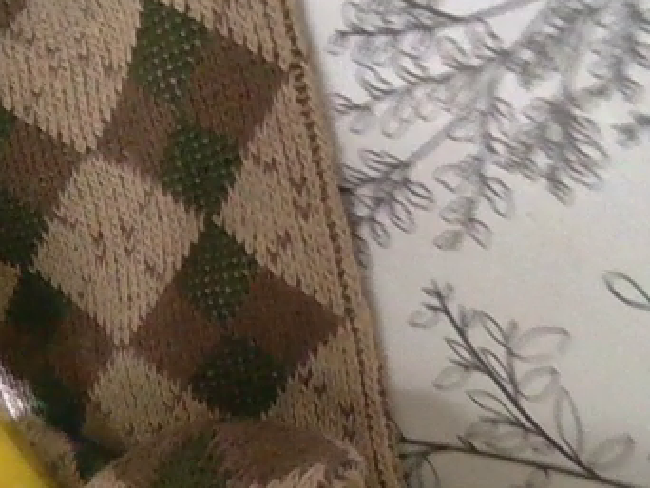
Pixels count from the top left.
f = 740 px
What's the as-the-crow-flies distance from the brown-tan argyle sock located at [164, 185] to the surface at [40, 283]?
0.030 m
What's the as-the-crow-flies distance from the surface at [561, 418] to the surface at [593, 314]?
0.013 m
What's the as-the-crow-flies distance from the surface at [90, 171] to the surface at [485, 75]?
0.057 m
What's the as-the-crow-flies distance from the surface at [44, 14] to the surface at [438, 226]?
0.064 m
